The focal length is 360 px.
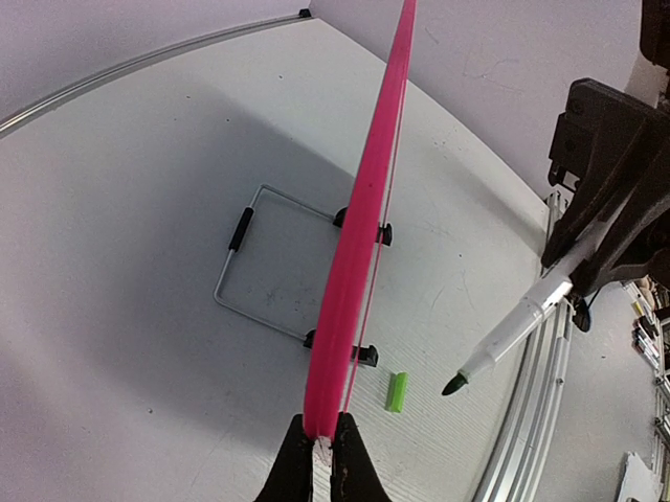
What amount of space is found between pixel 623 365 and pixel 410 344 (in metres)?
0.563

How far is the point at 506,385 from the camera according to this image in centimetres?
40.6

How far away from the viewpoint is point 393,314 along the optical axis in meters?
0.396

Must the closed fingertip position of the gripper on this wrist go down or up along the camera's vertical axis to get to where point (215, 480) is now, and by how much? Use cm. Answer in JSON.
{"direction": "down", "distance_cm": 14.5}

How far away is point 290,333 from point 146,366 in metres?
0.140

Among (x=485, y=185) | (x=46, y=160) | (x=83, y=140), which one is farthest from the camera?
(x=485, y=185)

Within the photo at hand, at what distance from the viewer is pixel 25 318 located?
24.0 cm

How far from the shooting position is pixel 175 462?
239 millimetres

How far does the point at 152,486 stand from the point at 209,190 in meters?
0.308

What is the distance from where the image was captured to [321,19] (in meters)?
0.765

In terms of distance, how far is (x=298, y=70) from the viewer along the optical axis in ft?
1.912

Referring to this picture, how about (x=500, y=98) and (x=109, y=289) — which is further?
(x=500, y=98)

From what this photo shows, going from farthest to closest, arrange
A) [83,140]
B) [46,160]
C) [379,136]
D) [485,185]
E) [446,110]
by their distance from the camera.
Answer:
[446,110] > [485,185] > [83,140] > [46,160] > [379,136]

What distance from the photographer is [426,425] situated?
0.339 m

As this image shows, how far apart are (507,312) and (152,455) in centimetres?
48.0

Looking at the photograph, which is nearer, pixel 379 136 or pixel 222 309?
pixel 379 136

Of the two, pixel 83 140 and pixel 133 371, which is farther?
pixel 83 140

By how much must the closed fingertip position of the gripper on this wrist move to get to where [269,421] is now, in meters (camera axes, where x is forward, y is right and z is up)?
(0.194, -0.051, -0.106)

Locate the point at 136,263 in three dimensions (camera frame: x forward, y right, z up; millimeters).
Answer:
(312, -184, -18)

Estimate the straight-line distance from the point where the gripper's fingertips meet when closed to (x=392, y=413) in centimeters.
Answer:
27.7

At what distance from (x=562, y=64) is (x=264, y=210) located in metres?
0.640

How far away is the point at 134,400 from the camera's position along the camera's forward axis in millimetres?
252

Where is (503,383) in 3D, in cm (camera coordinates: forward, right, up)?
(40.6, 23.3, -18.2)

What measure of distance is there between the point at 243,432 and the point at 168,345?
0.101 metres

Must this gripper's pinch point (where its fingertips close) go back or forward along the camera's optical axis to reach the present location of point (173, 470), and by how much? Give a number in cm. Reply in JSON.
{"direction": "forward", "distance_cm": 14.2}

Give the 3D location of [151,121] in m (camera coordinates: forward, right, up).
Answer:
(0.404, -0.226, 0.159)

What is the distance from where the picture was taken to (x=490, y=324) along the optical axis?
1.467 ft
